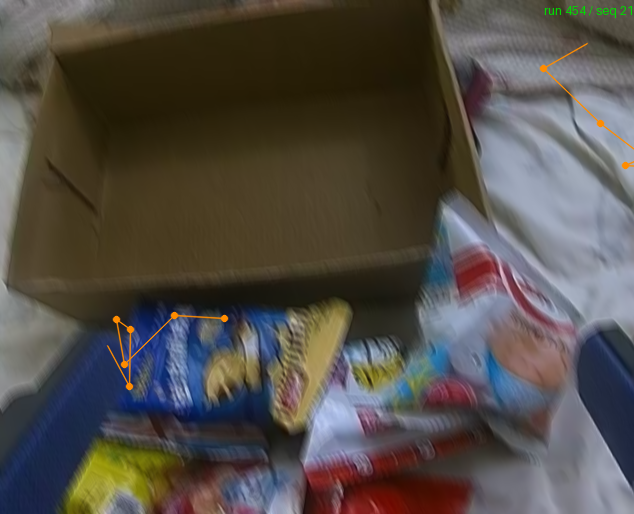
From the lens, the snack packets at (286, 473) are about 241 mm away.
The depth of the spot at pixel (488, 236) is 246 mm.
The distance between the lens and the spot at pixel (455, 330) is 223 mm.
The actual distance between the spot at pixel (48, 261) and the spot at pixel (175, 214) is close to 108 mm.
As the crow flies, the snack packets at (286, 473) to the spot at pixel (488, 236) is 145 mm.
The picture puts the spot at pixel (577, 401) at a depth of 273 mm.
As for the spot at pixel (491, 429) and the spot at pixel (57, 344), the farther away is the spot at pixel (57, 344).
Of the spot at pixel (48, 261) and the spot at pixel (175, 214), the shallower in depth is the spot at pixel (48, 261).
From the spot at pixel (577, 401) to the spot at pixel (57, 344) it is 345 mm.
